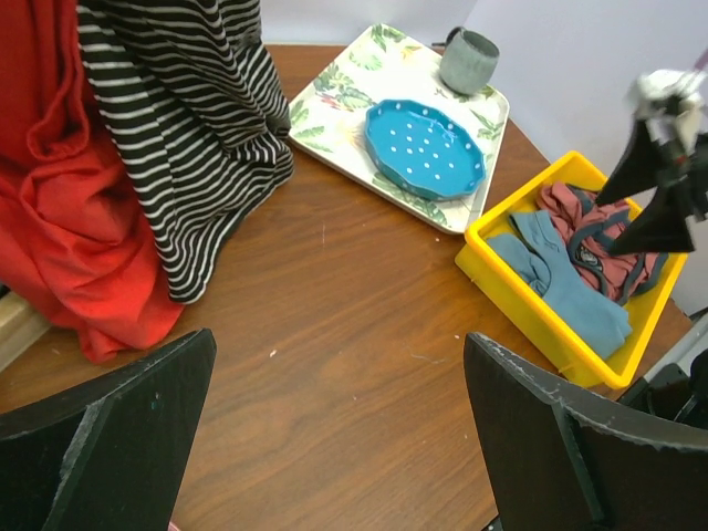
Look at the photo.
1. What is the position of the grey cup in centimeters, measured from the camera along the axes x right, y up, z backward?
(19.1, 36.7, -74.4)
